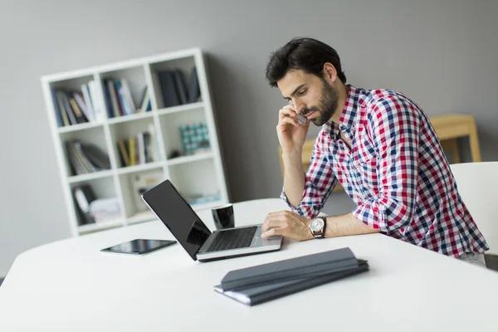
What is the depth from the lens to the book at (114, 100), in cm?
374.8
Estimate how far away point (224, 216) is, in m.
1.800
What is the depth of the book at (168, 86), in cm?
371.1
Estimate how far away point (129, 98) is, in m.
3.762
